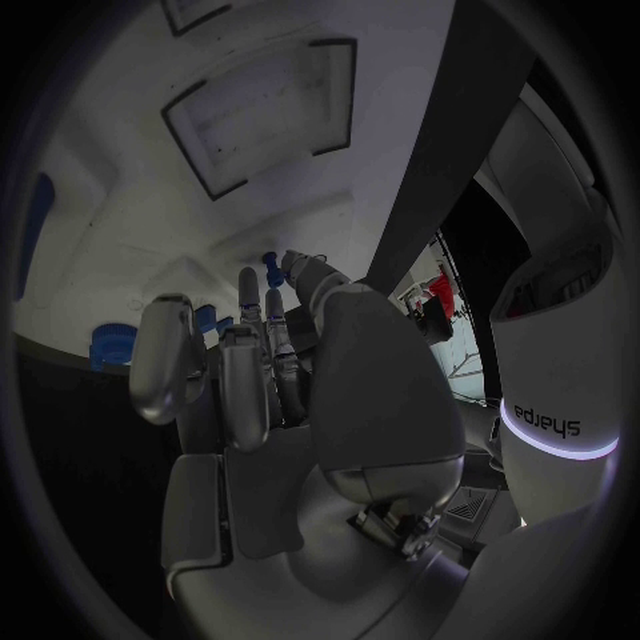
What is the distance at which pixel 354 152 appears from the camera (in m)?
0.093

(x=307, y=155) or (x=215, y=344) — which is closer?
(x=307, y=155)

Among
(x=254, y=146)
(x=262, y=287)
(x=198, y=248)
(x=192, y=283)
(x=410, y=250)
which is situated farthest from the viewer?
(x=410, y=250)

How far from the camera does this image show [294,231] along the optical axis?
0.422ft

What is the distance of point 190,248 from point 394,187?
0.550ft

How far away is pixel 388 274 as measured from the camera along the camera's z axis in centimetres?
32.5

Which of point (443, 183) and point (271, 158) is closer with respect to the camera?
point (271, 158)

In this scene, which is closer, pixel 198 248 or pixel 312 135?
pixel 312 135

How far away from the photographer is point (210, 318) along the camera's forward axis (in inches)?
6.11

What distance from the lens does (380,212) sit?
0.156 m

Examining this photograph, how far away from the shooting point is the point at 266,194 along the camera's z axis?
99 mm

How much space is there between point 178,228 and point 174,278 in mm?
42

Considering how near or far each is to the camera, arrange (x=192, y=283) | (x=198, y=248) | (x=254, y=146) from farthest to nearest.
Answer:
(x=192, y=283) → (x=198, y=248) → (x=254, y=146)

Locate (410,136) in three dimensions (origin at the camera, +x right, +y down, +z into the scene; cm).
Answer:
(6.5, -10.2, 8.9)

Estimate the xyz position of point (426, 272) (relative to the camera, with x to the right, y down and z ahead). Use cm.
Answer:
(106.5, -36.2, 151.1)

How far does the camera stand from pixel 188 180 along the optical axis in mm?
68

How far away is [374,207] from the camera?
0.146 m

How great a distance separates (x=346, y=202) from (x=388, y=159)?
1.65 inches

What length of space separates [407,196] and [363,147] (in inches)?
3.26

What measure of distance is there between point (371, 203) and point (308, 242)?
62mm

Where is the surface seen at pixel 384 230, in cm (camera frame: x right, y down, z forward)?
(7.9, -8.3, 18.7)

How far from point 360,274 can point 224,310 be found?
0.194 m

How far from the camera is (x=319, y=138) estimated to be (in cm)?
6.3
